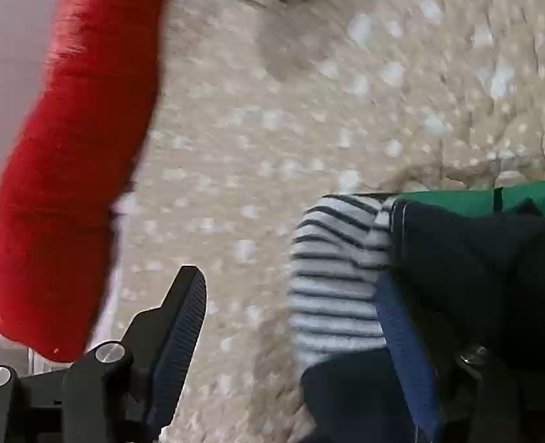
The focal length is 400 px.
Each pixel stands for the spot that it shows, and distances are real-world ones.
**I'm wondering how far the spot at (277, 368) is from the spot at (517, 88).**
roughly 7.3 inches

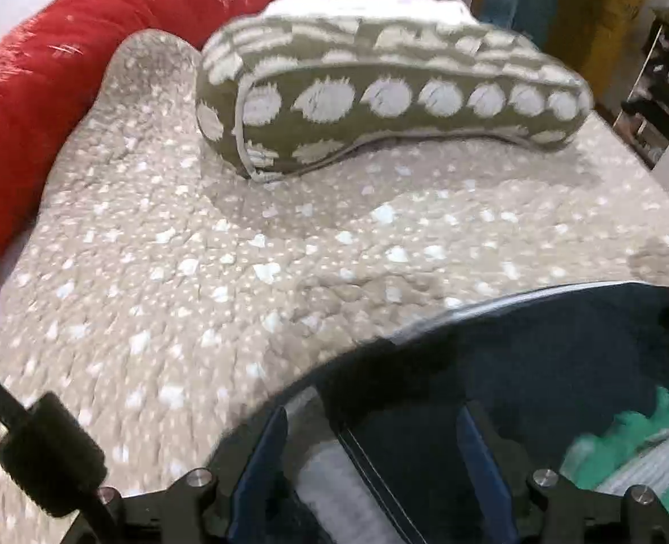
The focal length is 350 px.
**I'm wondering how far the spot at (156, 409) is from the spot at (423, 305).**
roughly 6.7 inches

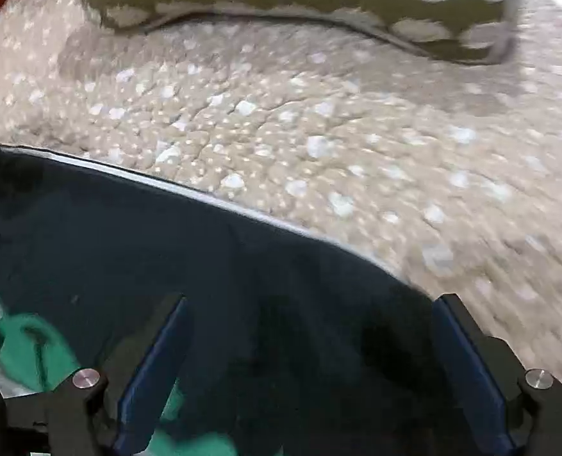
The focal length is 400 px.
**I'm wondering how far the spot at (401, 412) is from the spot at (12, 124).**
roughly 13.4 inches

